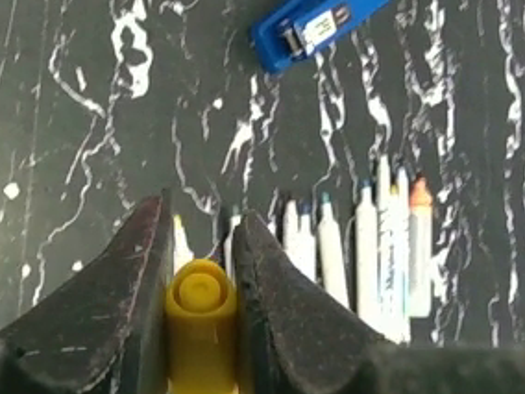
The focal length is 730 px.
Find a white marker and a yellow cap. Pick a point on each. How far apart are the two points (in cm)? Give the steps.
White marker: at (420, 198), depth ≈ 52.5 cm
Yellow cap: at (202, 296), depth ≈ 12.0 cm
Offset across the image ≈ 15.4 cm
Depth offset = 52.5 - 12.0 = 40.5 cm
Total distance = sqrt(offset across the image^2 + depth offset^2) = sqrt(15.4^2 + 40.5^2) = 43.3 cm
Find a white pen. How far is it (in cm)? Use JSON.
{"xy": [326, 232], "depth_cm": 45.7}
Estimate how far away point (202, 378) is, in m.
0.121
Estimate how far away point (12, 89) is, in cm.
32.6
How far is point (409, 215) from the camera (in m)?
0.519
